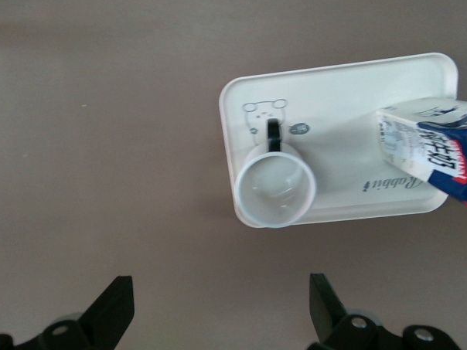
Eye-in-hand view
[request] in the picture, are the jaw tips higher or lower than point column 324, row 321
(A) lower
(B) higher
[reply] (B)
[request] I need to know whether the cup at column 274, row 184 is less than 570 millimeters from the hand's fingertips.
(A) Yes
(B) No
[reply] (A)
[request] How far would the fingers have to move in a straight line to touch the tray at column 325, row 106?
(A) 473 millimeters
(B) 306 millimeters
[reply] (B)
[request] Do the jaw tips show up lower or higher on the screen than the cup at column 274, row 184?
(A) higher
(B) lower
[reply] (B)
